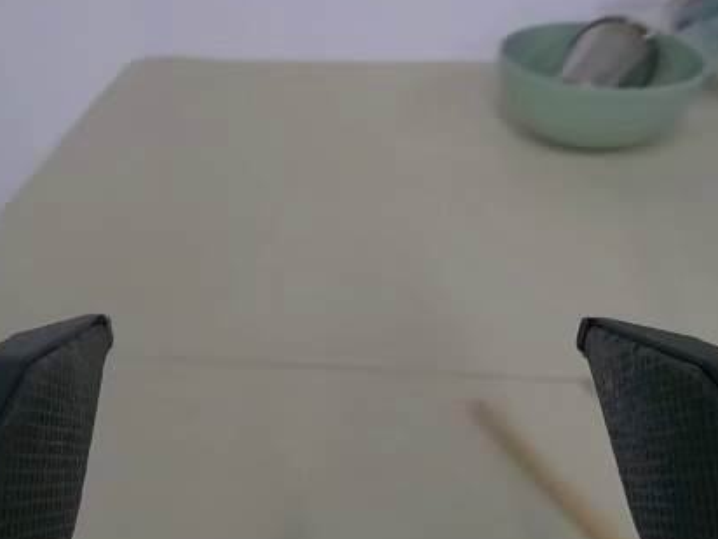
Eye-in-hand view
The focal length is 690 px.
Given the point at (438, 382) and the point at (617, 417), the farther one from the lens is the point at (438, 382).
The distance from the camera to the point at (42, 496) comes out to 7.1 centimeters.
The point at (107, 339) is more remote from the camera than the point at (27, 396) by 3.0 centimeters.
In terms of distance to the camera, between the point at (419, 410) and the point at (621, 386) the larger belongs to the point at (419, 410).
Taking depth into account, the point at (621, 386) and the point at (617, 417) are 0.4 centimeters apart.
